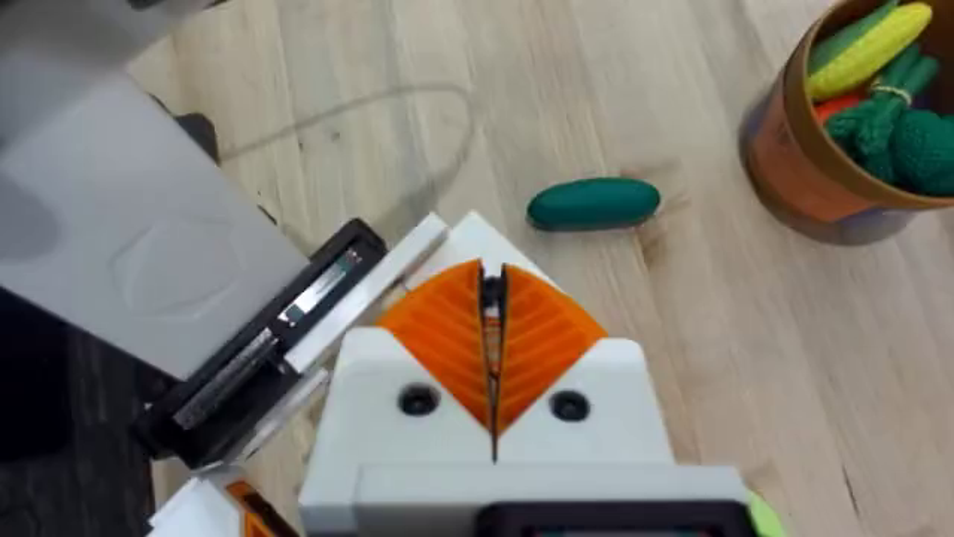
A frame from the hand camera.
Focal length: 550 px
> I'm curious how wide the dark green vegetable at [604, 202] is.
35 mm
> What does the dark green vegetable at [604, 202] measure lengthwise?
92 mm
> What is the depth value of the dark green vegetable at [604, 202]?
374 mm
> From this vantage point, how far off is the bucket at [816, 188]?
344 mm
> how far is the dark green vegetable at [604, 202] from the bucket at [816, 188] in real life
131 mm
